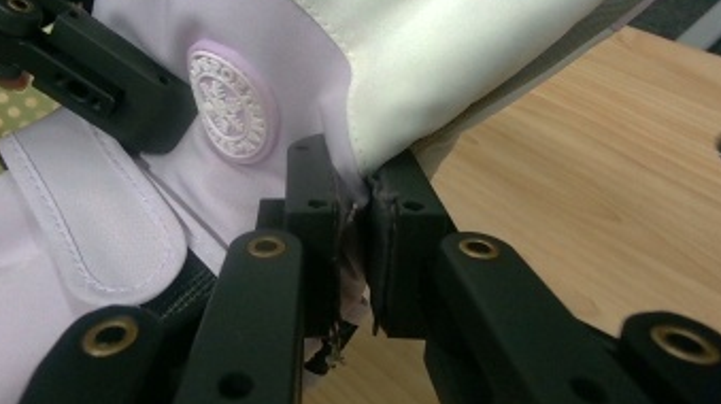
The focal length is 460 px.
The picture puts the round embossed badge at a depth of four inches.
